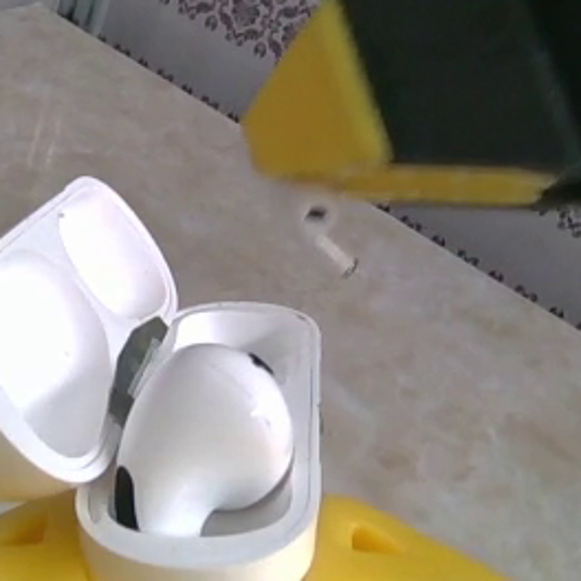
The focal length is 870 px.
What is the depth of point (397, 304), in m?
0.624
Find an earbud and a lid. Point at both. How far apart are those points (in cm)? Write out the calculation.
Earbud: at (207, 436), depth ≈ 7.3 cm
Lid: at (7, 359), depth ≈ 7.6 cm
Difference across the image ≈ 1.8 cm
Depth difference = 7.6 - 7.3 = 0.3 cm
Total distance = sqrt(difference across the image^2 + depth difference^2) = sqrt(1.8^2 + 0.3^2) = 1.8 cm
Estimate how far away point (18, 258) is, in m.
0.086
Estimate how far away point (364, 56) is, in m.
0.165
